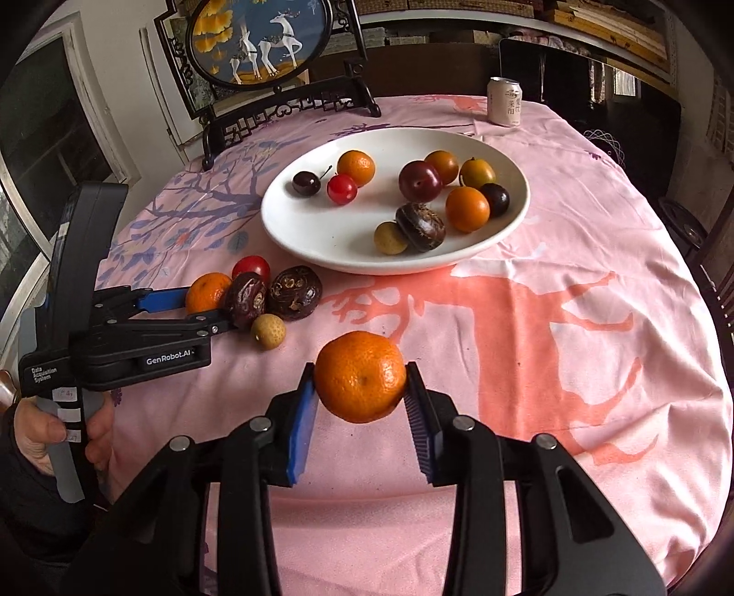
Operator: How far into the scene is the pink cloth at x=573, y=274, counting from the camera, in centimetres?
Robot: Approximately 17.6 cm.
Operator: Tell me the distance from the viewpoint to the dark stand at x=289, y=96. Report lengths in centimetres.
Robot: 47.3 cm or so.
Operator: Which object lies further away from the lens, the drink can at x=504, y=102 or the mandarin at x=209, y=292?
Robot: That's the drink can.
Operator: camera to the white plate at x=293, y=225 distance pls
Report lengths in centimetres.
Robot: 25.0 cm, roughly.
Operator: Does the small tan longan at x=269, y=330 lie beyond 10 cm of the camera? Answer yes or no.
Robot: Yes
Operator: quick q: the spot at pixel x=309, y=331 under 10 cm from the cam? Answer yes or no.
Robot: No
